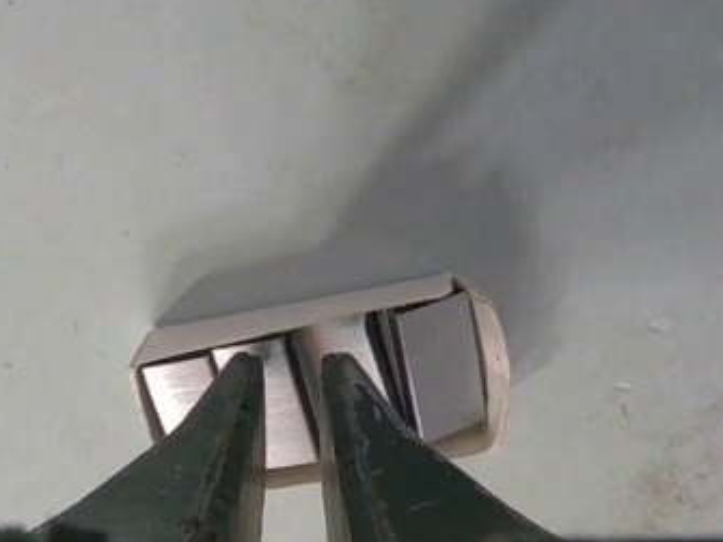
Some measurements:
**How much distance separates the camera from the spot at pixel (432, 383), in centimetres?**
15.2 cm.

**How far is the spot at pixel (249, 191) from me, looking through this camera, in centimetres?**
Estimated at 15.4 cm.

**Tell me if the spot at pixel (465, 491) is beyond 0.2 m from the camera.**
No.

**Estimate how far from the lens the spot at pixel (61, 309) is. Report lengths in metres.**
0.165 m or so.

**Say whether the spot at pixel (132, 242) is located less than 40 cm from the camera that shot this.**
Yes.

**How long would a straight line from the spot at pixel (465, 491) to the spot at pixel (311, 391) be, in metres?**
Best guess: 0.063 m.

